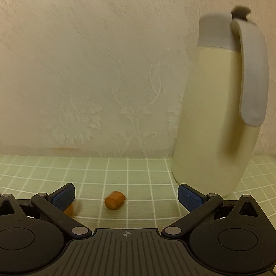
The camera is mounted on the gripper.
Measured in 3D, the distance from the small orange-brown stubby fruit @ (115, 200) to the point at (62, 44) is 28 centimetres.
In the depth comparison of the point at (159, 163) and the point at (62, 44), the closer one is the point at (62, 44).
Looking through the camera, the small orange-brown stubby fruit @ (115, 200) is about 21 centimetres away.
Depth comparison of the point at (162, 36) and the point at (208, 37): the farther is the point at (162, 36).
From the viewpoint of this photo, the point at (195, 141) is 21 centimetres away.
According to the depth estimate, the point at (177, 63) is 26 centimetres from the camera.
